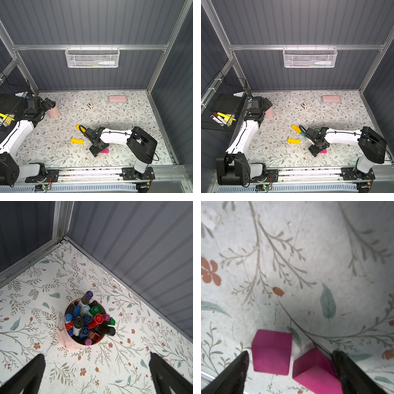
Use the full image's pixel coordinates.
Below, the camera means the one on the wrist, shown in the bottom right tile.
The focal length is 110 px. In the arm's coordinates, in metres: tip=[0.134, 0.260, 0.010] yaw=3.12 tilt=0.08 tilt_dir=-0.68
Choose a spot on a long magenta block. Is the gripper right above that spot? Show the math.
Long magenta block: at (314, 371)
Going straight down, the gripper lands at: (295, 353)
Offset right in the picture ≈ 0.016 m
Offset up in the picture ≈ -0.002 m
Picture right, in the arm's axes = (cos(yaw), sin(yaw)) = (cos(3.12), sin(3.12)) = (-1.000, 0.022)
Picture up, in the arm's axes = (-sin(yaw), cos(yaw)) = (-0.022, -1.000)
Move = offset right · picture right + offset up · picture up = 0.016 · (-1.000, 0.022) + (-0.002) · (-0.022, -1.000) = (-0.016, 0.002) m
Target = tip + move = (0.134, 0.260) + (-0.016, 0.002) = (0.118, 0.262) m
Length of the move = √((-0.016)² + 0.002²) = 0.016 m
Lined up (within 0.02 m)? 0.016 < 0.02, so yes
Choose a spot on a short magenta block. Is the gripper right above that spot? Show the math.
Short magenta block: at (272, 353)
Going straight down, the gripper lands at: (295, 353)
Offset right in the picture ≈ -0.016 m
Offset up in the picture ≈ 0.017 m
Picture right, in the arm's axes = (cos(yaw), sin(yaw)) = (cos(3.12), sin(3.12)) = (-1.000, 0.022)
Picture up, in the arm's axes = (-sin(yaw), cos(yaw)) = (-0.022, -1.000)
Move = offset right · picture right + offset up · picture up = -0.016 · (-1.000, 0.022) + 0.017 · (-0.022, -1.000) = (0.016, -0.017) m
Target = tip + move = (0.134, 0.260) + (0.016, -0.017) = (0.150, 0.243) m
Length of the move = √(0.016² + (-0.017)²) = 0.023 m
Lined up (within 0.02 m)? 0.023 ≥ 0.02, so no
